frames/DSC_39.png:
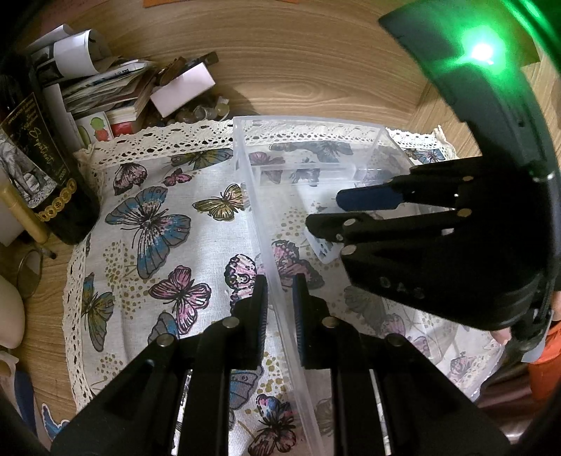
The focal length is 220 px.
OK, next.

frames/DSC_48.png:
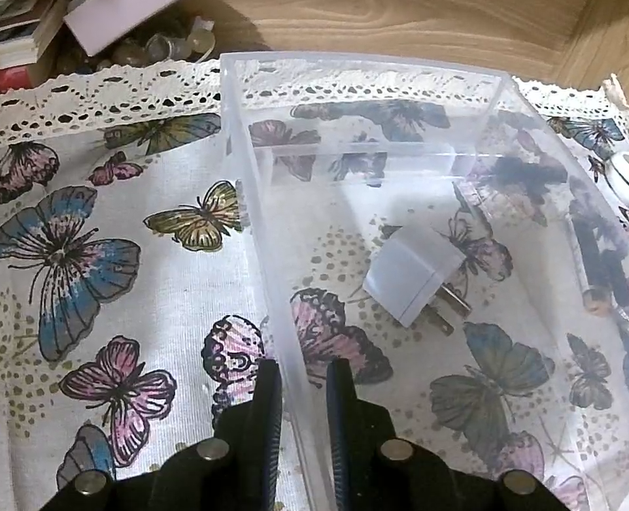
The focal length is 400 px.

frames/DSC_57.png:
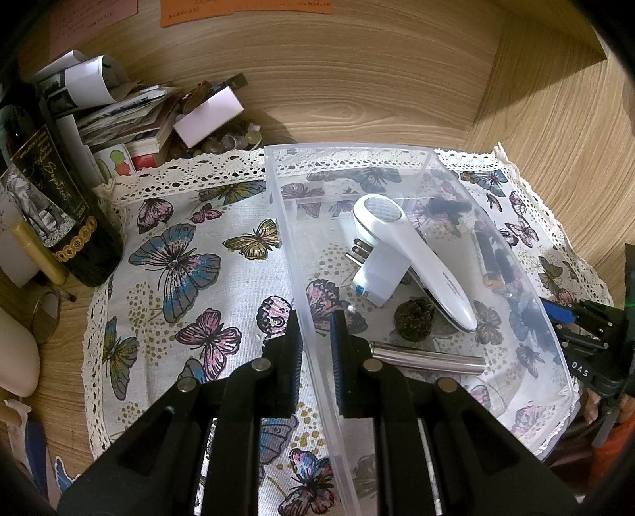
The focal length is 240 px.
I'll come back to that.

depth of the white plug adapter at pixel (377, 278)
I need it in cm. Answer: ~16.1 cm.
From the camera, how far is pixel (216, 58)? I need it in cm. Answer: ~20.1 cm.
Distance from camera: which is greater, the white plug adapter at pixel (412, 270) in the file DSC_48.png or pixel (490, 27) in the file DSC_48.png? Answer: Pixel (490, 27) in the file DSC_48.png.
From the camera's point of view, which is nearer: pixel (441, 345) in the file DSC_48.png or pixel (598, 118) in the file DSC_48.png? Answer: Pixel (441, 345) in the file DSC_48.png.
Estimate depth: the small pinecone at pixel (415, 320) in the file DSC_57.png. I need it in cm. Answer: ~16.8 cm.
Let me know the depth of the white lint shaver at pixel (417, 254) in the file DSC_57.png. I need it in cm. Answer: ~18.3 cm.
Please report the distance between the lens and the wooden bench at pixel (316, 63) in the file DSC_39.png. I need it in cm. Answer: ~26.2 cm.
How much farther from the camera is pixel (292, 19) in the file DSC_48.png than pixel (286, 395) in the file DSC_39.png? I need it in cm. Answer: 17.8 cm.
